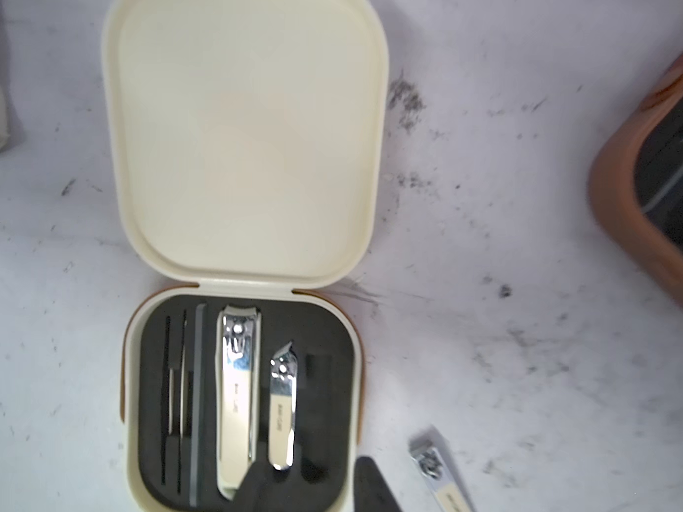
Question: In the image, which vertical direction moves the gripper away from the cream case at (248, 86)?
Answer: down

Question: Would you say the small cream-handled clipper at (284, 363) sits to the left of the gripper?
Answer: yes

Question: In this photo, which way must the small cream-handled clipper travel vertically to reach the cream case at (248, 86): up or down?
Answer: up

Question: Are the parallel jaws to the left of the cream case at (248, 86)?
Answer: no

